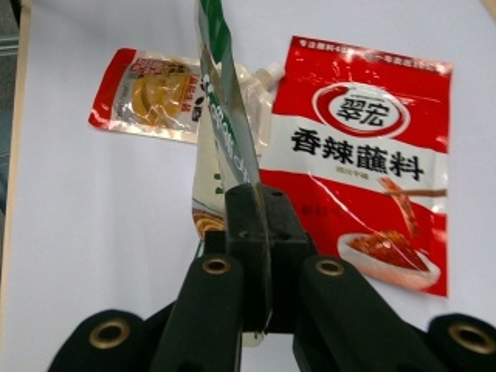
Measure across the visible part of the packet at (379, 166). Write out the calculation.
Physical span ≈ 15.2 cm
Opposite edges: (268, 146), (446, 179)
Span in the image = √((446 - 268)² + (179 - 146)²) = 181 px
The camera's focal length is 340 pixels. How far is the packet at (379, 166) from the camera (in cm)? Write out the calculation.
Depth = focal length × physical span / span in the image = 340 × 15.2 / 181 = 28.6 cm
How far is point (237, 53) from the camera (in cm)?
34.5
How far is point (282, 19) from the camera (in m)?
0.365
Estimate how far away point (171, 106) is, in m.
0.299
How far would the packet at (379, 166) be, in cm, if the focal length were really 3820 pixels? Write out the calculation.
Depth = focal length × physical span / span in the image = 3820 × 15.2 / 181 = 320.8 cm
